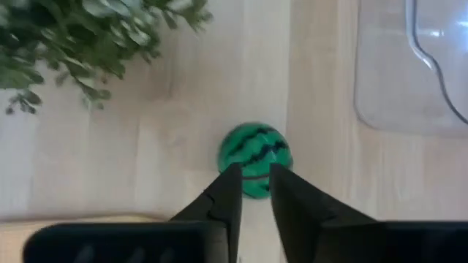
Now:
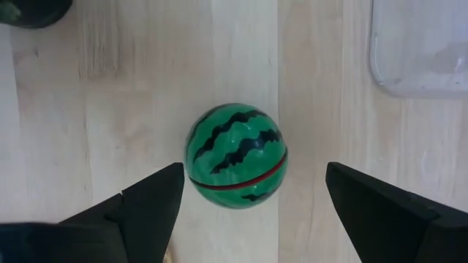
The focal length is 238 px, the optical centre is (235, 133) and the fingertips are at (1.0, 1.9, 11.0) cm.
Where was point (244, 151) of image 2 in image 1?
[264, 154]
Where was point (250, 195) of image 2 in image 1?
[265, 185]
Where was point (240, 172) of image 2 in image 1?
[259, 168]
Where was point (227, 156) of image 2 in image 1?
[252, 156]
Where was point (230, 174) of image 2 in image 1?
[252, 169]
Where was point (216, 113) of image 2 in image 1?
[244, 127]
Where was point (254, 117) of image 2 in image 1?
[271, 131]
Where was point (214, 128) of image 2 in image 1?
[243, 137]
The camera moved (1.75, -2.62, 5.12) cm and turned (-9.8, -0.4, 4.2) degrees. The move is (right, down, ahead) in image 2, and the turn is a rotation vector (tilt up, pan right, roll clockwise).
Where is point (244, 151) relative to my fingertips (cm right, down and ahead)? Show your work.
In image 1: (264, 154)
Lens distortion: small
Without the rotation = (264, 154) rotated by (9.8, 0.4, -4.2) degrees = (266, 111)
Parallax in y = 111 - 151 = -40 px
Pixels from centre = 111 - 133 = -22 px
Depth = (focal length * move down - pixels from centre * move ahead) / parallax = (238 * (-2.62) - (-22) * 5.12) / (-40) = (-623.56 - (-112.64)) / (-40) = -510.92 / (-40) = 12.8 cm
Right of the camera = (x - centre x) * depth / focal length = (244 - 235) * 12.8 / 238 = 0.5 cm
Down from the camera = (y - centre y) * depth / focal length = (151 - 133) * 12.8 / 238 = 1.0 cm
Offset = (right, down, depth) - fingertips = (0.5, 1.0, 12.8) - (1.0, 1.9, 11.0) = (-0.5, -0.9, 1.8) cm
If I closed now, would that point be between the fingertips? no
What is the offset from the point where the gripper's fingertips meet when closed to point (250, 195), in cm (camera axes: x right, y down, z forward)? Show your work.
In image 1: (265, 185)
Lens distortion: small
Without the rotation = (265, 185) rotated by (9.8, 0.4, -4.2) degrees = (268, 141)
Parallax in y = 141 - 195 = -54 px
Pixels from centre = 141 - 133 = 8 px
Depth = (focal length * move down - pixels from centre * move ahead) / parallax = (238 * (-2.62) - 8 * 5.12) / (-54) = (-623.56 - 40.96) / (-54) = -664.52 / (-54) = 12.3 cm
Right of the camera = (x - centre x) * depth / focal length = (250 - 235) * 12.3 / 238 = 0.8 cm
Down from the camera = (y - centre y) * depth / focal length = (195 - 133) * 12.3 / 238 = 3.2 cm
Offset = (right, down, depth) - fingertips = (0.8, 3.2, 12.3) - (1.0, 1.9, 11.0) = (-0.2, 1.3, 1.3) cm
If I closed now, would that point be between the fingertips? maybe
